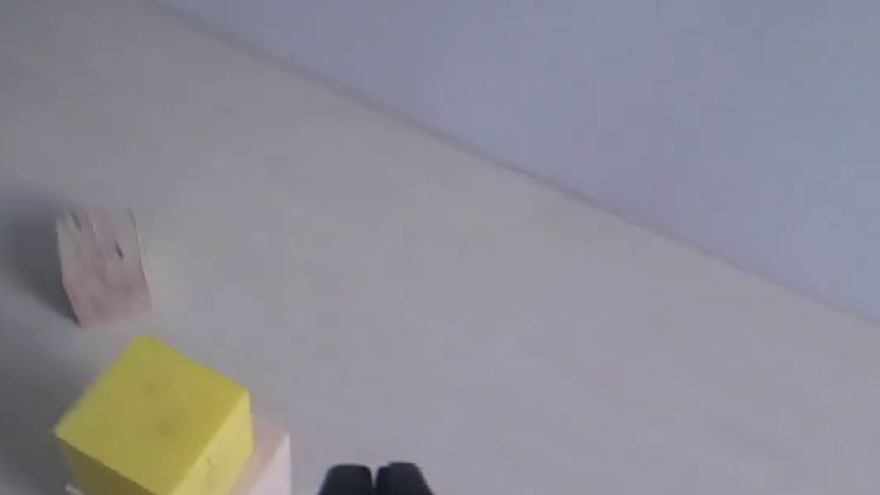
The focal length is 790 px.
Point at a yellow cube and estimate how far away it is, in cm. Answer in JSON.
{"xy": [154, 439], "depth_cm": 33.8}
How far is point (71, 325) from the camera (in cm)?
53.5
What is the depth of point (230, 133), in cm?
64.8
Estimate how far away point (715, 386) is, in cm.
53.7
